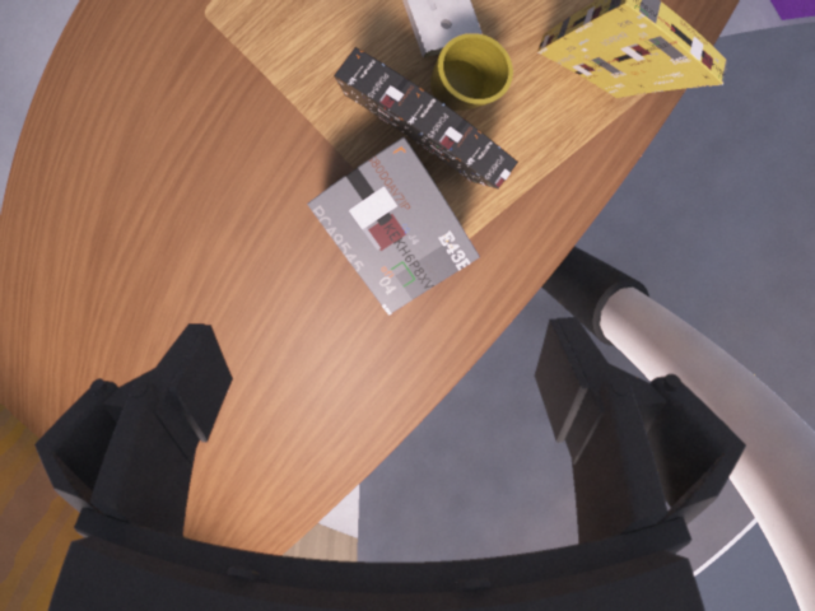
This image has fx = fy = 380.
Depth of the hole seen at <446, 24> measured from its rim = 1.0 centimeters
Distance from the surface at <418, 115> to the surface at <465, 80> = 11.9 centimeters
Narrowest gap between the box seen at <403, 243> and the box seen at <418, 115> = 0.9 centimeters
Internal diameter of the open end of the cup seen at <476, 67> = 5.5 centimeters
